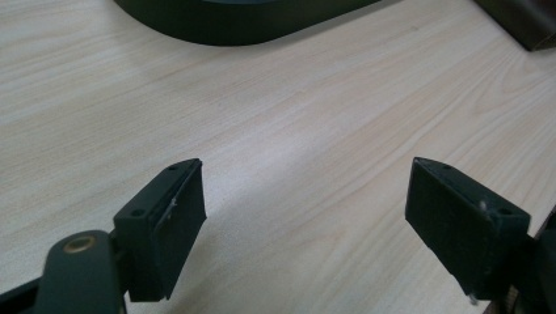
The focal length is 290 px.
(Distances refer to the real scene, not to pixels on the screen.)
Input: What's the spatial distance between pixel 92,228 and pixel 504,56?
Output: Straight-line distance, pixel 92,228 to pixel 504,56: 31.0 cm.
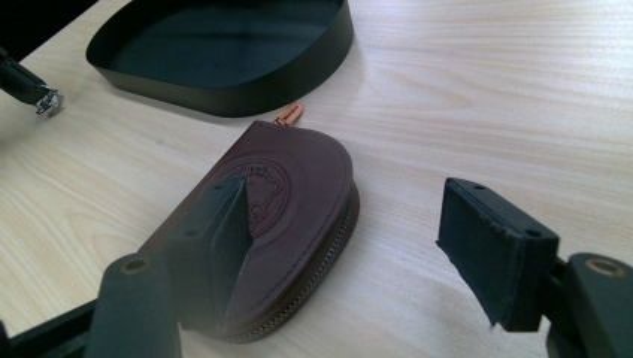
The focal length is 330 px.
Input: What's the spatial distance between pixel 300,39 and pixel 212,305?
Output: Straight-line distance, pixel 300,39 to pixel 212,305: 24.5 cm.
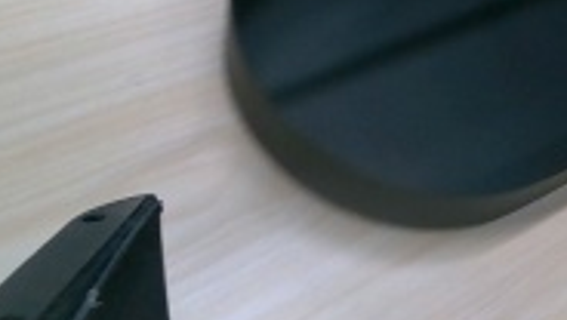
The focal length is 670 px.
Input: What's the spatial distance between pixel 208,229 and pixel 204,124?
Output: Straight-line distance, pixel 208,229 to pixel 204,124: 4.2 cm.
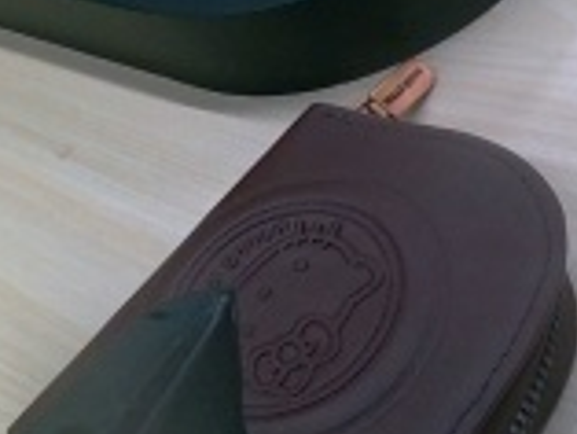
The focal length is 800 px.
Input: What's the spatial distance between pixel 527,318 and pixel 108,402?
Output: Straight-line distance, pixel 527,318 to pixel 108,402: 8.1 cm.
